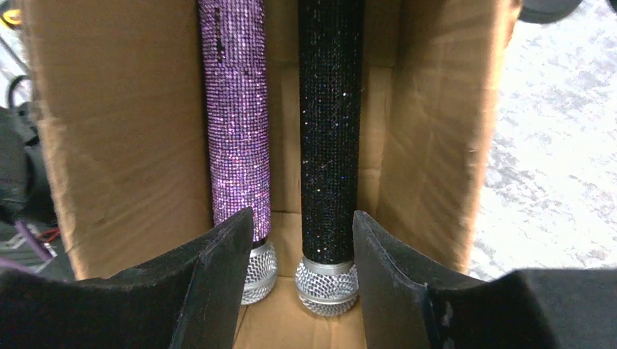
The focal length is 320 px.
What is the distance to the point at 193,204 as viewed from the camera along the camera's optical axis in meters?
0.206

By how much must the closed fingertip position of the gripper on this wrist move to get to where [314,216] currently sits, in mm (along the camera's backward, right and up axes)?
(-57, 6, -10)

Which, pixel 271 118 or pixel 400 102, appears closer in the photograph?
pixel 400 102

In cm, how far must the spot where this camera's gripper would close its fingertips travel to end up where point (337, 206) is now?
5.7

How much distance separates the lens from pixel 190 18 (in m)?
0.181

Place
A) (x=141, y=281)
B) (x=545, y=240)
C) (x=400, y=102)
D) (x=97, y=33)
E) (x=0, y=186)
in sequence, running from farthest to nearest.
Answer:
(x=545, y=240)
(x=0, y=186)
(x=400, y=102)
(x=97, y=33)
(x=141, y=281)

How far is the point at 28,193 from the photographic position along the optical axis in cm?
23.9

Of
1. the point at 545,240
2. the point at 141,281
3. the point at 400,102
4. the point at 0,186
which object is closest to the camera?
the point at 141,281

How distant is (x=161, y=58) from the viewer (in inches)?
6.31

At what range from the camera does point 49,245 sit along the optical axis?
300mm

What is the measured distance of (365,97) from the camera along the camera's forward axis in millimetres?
213

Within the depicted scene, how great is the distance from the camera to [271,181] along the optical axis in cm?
23.6

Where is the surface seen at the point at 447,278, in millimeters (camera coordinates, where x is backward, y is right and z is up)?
(-67, 28, -22)

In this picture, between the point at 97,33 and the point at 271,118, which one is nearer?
the point at 97,33

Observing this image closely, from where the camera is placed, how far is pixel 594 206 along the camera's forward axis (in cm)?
31.4

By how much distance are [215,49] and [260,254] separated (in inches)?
5.55

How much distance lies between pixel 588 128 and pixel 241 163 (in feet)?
1.185

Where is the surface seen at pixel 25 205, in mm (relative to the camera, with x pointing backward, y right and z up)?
(-243, -224, -25)

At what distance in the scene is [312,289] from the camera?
8.59 inches

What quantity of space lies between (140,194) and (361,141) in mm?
142

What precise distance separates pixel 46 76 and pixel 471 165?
0.150m

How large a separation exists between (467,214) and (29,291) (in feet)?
0.403

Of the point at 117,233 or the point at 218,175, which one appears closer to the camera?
the point at 117,233

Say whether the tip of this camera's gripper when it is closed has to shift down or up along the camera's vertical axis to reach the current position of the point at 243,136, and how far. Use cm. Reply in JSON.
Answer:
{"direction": "up", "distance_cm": 4.2}

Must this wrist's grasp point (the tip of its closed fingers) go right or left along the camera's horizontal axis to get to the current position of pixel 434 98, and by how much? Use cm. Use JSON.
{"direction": "right", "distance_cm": 6.0}

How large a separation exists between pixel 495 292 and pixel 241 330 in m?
0.228

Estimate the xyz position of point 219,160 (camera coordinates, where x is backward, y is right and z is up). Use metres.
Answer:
(-0.201, -0.061, 0.008)
